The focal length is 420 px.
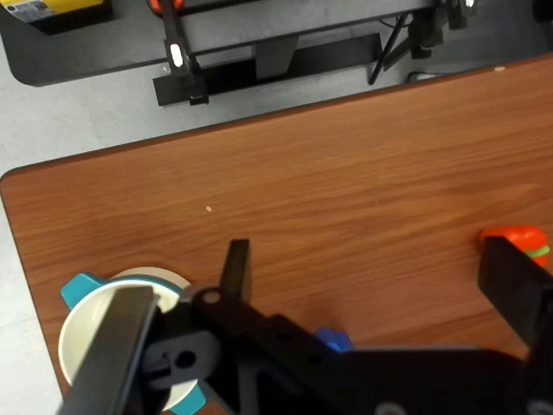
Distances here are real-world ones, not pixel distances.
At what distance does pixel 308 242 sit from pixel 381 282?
8.9cm

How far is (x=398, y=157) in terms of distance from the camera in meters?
0.432

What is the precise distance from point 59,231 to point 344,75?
2.977 ft

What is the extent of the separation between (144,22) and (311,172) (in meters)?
0.216

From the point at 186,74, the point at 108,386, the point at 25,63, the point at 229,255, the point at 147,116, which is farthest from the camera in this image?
the point at 147,116

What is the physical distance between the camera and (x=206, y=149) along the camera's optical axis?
421 millimetres

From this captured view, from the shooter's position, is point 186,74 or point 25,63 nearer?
point 186,74

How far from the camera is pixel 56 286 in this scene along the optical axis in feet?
1.413

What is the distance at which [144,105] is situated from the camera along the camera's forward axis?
3.753ft

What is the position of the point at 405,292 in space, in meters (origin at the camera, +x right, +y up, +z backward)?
(0.137, -0.091, -0.444)

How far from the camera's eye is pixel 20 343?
1.207 meters

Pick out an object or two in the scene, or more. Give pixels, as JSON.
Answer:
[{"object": "blue block", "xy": [334, 339]}]

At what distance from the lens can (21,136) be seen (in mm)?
1145

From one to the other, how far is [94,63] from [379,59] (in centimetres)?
80.3

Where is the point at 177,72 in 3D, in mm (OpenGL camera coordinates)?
(-87, 119, -376)

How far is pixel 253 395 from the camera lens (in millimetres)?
96

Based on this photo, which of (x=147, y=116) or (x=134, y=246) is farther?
(x=147, y=116)

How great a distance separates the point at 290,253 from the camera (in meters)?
0.435
